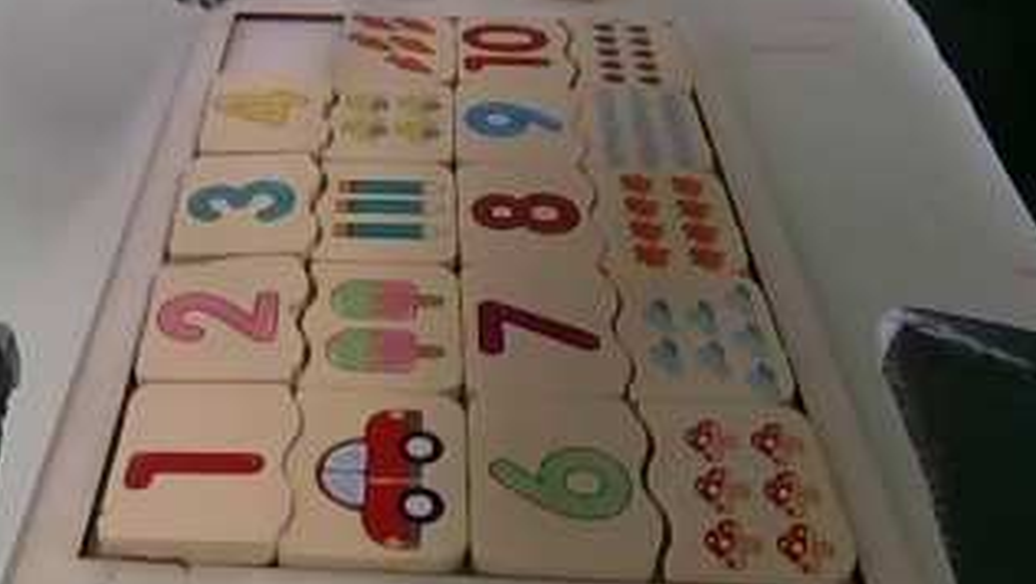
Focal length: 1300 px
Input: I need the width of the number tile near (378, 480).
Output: 27 millimetres
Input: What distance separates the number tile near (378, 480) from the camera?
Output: 199 millimetres
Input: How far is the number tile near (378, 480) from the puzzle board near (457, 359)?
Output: 32 millimetres
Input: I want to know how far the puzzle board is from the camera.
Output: 222 millimetres
